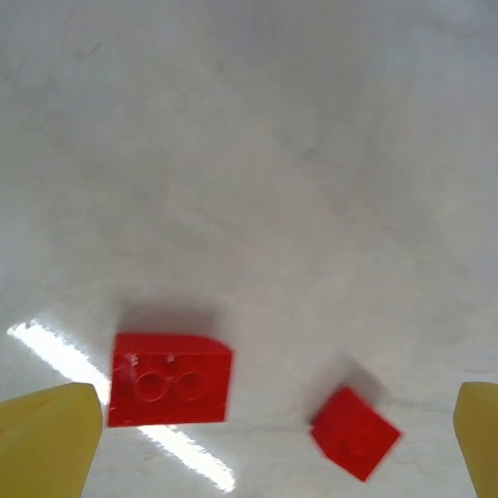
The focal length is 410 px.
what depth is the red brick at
About 6.3 inches
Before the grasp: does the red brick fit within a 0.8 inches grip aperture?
No
